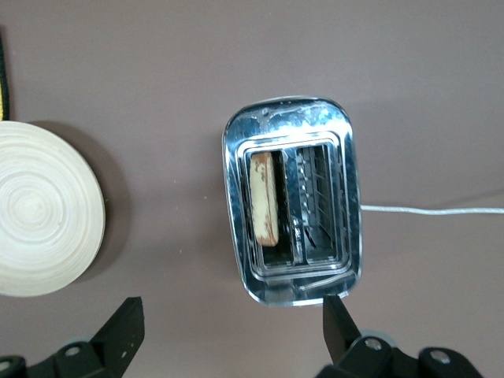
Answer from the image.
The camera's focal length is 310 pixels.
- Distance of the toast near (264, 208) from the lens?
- 13.1 in
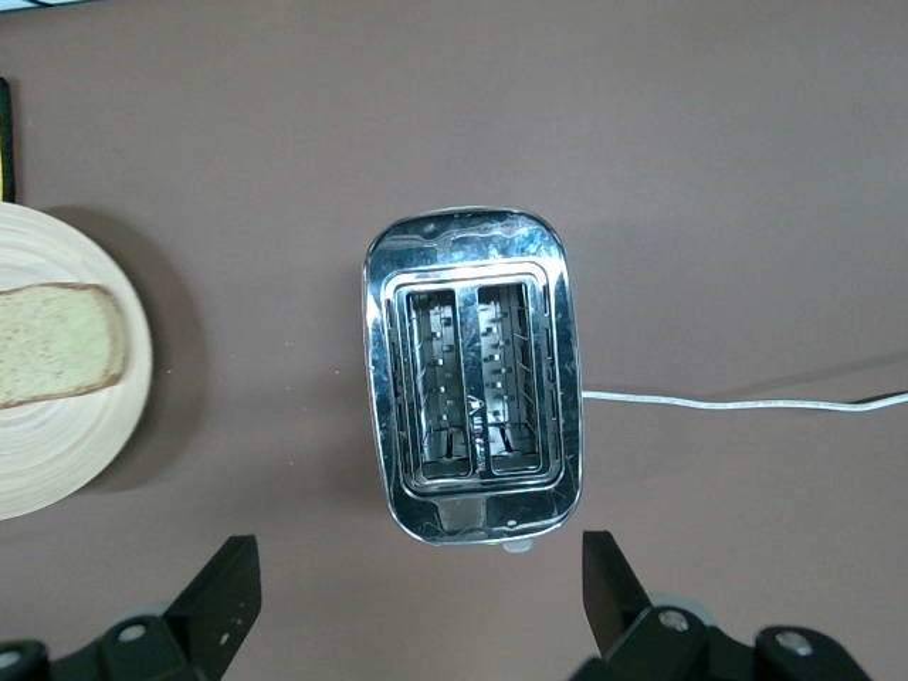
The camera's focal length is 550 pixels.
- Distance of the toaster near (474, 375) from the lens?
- 15.7 in
